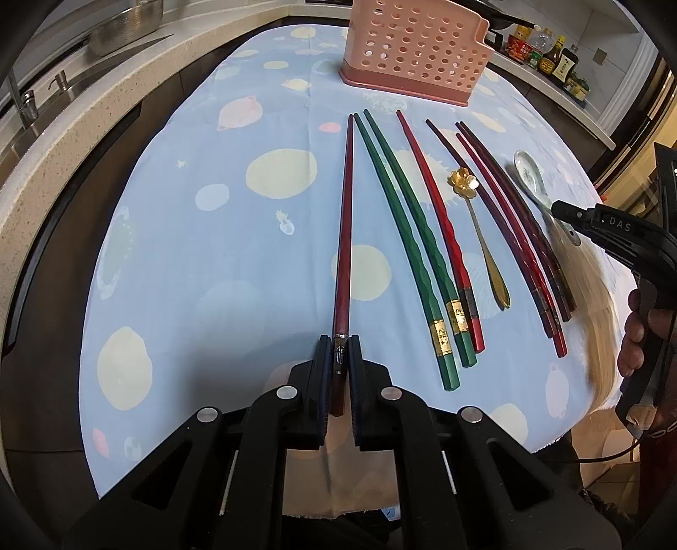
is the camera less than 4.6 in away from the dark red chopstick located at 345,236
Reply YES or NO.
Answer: NO
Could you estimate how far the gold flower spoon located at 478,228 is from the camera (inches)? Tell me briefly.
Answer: Approximately 7.0 in.
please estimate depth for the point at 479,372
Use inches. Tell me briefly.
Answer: Maybe 5.0 in.
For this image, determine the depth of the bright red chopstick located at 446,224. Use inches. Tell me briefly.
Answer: Roughly 6.6 in.
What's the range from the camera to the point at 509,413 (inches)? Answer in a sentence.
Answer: I'd say 4.6 in.
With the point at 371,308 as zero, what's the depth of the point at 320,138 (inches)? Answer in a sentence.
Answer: It's 2.2 in farther away.
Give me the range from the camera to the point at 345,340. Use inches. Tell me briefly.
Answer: 5.0 in from the camera.
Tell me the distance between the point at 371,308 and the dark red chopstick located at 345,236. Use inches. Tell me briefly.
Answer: Approximately 1.8 in.
